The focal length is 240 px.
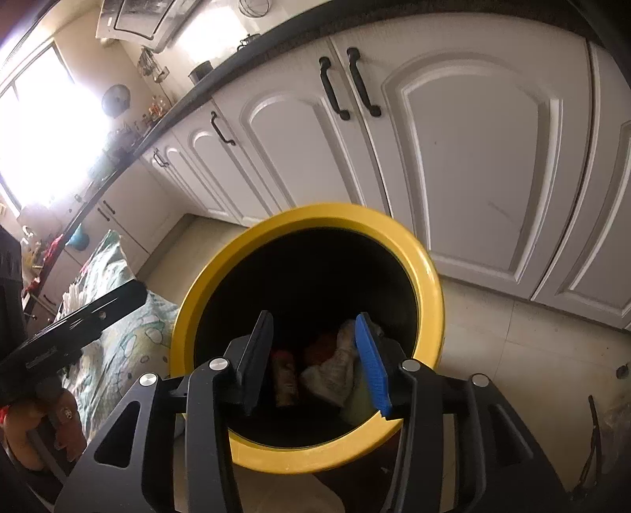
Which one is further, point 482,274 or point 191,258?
point 191,258

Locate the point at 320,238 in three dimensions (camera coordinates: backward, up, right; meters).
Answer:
(-0.288, 0.025, 0.008)

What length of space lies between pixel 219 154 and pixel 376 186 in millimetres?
546

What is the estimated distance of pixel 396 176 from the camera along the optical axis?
1.422ft

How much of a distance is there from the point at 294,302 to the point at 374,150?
30.9cm

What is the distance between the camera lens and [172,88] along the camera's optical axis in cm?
131.2

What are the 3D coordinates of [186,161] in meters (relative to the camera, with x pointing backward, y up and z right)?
(-0.921, 0.439, -0.573)

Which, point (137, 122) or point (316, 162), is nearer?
point (316, 162)

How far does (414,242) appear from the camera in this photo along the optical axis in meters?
0.191

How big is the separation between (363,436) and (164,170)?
1.518 metres

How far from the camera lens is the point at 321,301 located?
36.6cm

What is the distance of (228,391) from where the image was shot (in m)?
0.067

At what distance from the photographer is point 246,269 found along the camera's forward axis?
306mm

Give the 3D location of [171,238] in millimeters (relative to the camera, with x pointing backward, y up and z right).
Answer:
(-1608, 155, -1073)

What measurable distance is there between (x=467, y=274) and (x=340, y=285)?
1.292ft

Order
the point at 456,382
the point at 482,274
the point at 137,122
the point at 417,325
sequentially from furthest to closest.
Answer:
1. the point at 137,122
2. the point at 482,274
3. the point at 417,325
4. the point at 456,382

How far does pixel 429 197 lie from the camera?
425 millimetres

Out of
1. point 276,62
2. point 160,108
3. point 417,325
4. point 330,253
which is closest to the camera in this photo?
point 417,325

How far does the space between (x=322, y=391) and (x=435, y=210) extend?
394 mm

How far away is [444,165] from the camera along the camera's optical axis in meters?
0.347

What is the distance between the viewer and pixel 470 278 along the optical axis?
0.522 m

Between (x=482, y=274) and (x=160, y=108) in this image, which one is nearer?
(x=482, y=274)

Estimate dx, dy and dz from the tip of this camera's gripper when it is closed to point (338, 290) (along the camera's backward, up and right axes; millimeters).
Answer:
(-217, -8, 36)

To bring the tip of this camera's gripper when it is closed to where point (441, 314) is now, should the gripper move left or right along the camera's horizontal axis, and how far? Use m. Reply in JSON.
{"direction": "right", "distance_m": 0.086}

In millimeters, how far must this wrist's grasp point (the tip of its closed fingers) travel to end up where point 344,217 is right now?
152

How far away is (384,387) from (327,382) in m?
0.281

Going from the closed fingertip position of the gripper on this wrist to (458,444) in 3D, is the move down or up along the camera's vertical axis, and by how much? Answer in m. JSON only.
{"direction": "down", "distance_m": 0.025}
